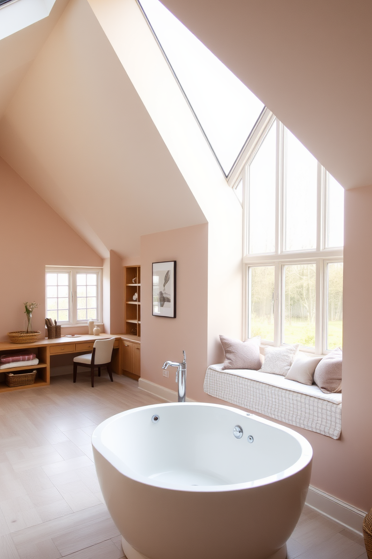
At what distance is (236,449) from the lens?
2901 mm

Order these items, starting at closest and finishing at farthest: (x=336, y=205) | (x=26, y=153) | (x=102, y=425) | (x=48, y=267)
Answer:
(x=102, y=425) → (x=336, y=205) → (x=26, y=153) → (x=48, y=267)

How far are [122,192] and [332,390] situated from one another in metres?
3.21

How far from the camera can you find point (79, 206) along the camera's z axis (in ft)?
18.9

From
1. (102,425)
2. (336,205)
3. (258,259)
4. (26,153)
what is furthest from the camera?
(26,153)

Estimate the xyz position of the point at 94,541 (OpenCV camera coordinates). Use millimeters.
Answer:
(-544, 1557, 2364)

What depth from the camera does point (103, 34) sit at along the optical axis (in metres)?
3.21

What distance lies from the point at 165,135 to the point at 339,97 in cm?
205

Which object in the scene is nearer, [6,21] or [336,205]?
[6,21]

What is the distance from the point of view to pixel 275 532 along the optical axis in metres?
1.90

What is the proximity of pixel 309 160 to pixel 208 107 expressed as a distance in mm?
1157

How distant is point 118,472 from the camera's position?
2010 mm

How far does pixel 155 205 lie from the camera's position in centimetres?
467

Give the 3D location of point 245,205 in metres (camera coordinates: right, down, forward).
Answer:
(0.65, -0.81, 4.50)

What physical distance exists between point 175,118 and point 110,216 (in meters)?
2.02

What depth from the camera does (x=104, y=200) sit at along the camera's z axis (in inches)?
207

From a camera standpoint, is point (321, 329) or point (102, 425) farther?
point (321, 329)

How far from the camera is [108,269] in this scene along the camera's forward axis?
6757mm

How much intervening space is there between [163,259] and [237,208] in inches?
44.8

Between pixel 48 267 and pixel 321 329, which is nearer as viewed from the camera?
pixel 321 329

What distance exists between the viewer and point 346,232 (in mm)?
2665

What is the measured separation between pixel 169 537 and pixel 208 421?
1.28 meters

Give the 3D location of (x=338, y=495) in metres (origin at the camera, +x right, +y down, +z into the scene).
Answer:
(1.02, 1.44, 2.67)
